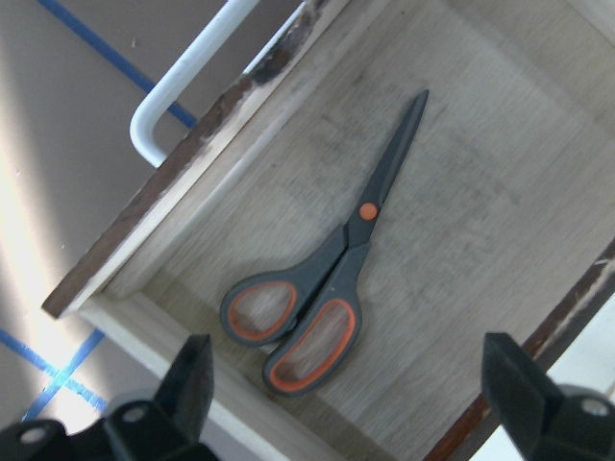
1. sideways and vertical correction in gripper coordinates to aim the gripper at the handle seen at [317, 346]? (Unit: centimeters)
Left by 1.2 cm / down by 5.2 cm.
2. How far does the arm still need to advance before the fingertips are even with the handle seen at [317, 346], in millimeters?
About 99 mm.
